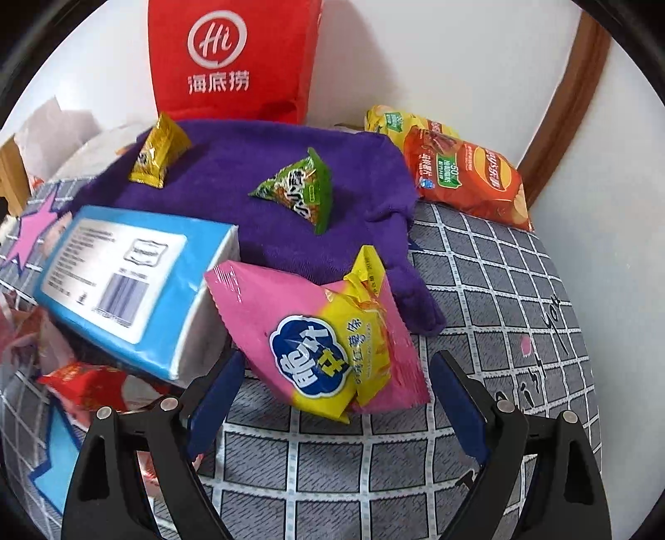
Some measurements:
Estimate how far the point at (x=472, y=376) lies from the blue box at (x=125, y=283) in the physical scene.
A: 106mm
B: 225mm
Answer: B: 225mm
If you measured from the camera, would the blue box at (x=125, y=283) or the point at (x=433, y=214) be closer?
A: the point at (x=433, y=214)
B: the blue box at (x=125, y=283)
Answer: B: the blue box at (x=125, y=283)
what is distance of the point at (x=248, y=244) to the camera
A: 82mm
B: 153mm
Answer: B: 153mm
